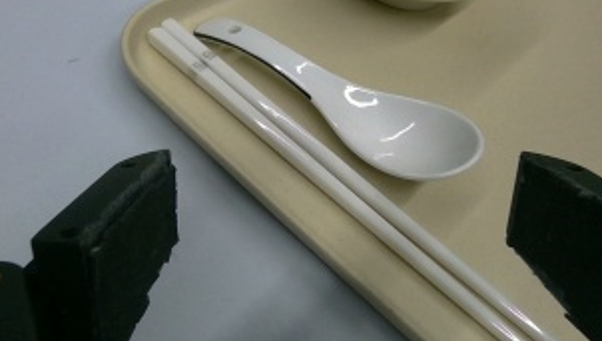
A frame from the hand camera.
Point <313, 180> or point <383, 42>: which one is nearer the camera? Answer in a sentence. When point <313, 180> and point <383, 42> are compared by distance to the camera, the closer is point <313, 180>.
What's the distance to point <415, 264> from the camera position? Round it. Tell me briefly. The camera is separated from point <415, 264> by 16 centimetres.
Tell me the distance from the camera to point <234, 286>. Round it. Answer in a sentence. From where the picture was taken, point <234, 286> is about 15 centimetres away.
what is distance of point <258, 324> to the camera
Round it. Tell me briefly. The picture puts point <258, 324> at a depth of 14 centimetres.
Would you say point <206, 272> sits under 8 centimetres away from the camera? (yes/no) No
From where this photo was taken, how far away is point <509, 320>? Round it. Tell me briefly. Along the camera's viewing axis, point <509, 320> is 15 centimetres out.
